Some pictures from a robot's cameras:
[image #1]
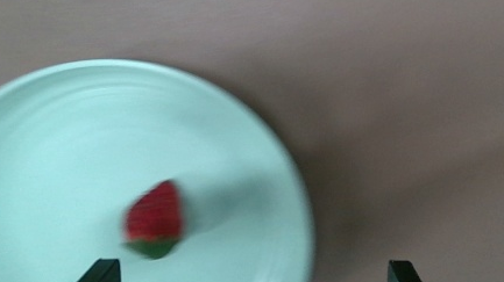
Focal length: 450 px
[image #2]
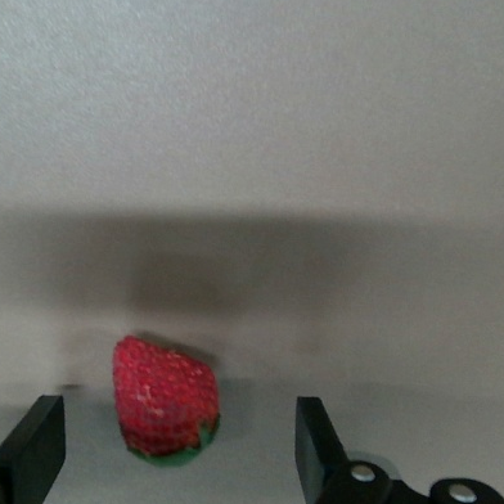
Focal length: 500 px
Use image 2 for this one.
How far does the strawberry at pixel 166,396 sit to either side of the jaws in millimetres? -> 2 millimetres left
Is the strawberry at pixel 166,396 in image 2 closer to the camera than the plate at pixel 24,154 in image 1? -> yes
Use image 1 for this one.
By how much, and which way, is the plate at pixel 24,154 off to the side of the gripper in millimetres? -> 128 millimetres left
